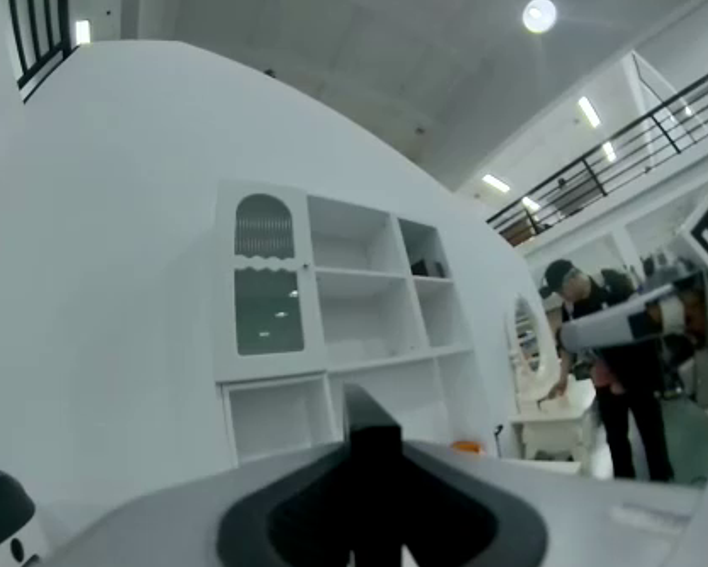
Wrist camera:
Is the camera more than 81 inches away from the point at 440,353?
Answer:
No
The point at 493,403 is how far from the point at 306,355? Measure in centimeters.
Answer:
Approximately 123.7 centimeters.
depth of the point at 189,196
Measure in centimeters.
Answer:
I'd estimate 97.2 centimeters.
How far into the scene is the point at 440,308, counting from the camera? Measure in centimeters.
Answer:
117.6 centimeters from the camera.
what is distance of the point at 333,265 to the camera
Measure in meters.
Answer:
Around 1.157 meters.
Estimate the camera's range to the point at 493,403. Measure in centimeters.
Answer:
That's 129.0 centimeters.
